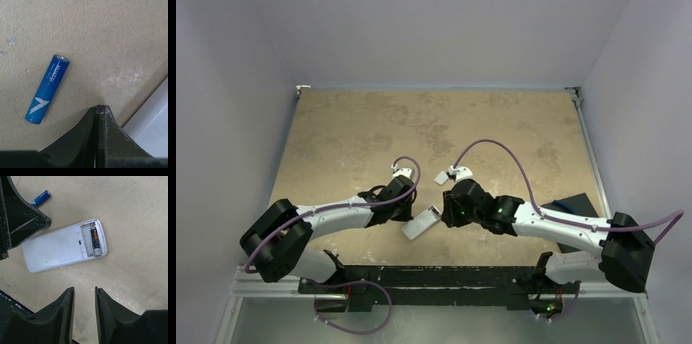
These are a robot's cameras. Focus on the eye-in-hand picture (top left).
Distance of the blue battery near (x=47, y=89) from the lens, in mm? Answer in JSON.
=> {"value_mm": 130}
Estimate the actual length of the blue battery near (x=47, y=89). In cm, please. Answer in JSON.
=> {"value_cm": 4.3}
